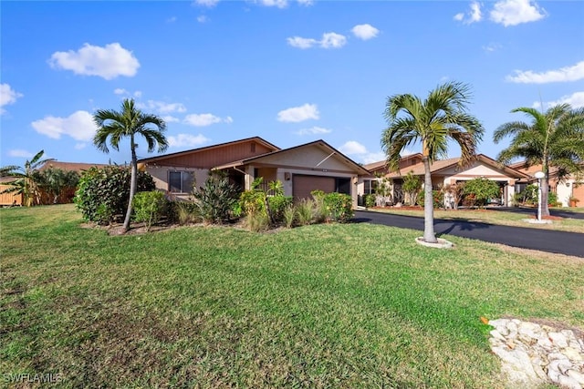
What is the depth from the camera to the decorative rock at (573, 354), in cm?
367.2
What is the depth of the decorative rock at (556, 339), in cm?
395.9
